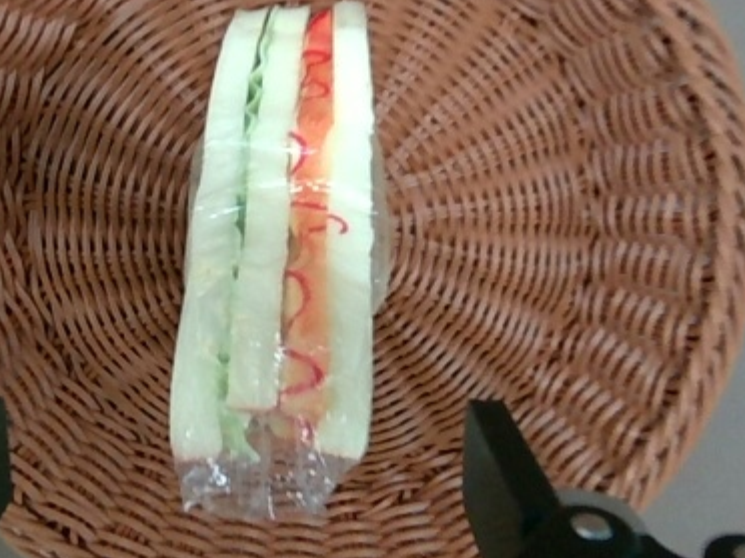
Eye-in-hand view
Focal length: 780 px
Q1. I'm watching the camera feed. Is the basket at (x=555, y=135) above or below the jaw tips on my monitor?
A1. above

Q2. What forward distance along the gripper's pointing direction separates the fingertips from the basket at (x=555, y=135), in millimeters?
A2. 134

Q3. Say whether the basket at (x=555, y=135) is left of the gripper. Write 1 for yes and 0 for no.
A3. 0

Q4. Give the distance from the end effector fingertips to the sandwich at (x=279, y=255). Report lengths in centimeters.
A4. 5.2

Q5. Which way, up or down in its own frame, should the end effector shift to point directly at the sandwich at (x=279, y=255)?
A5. up

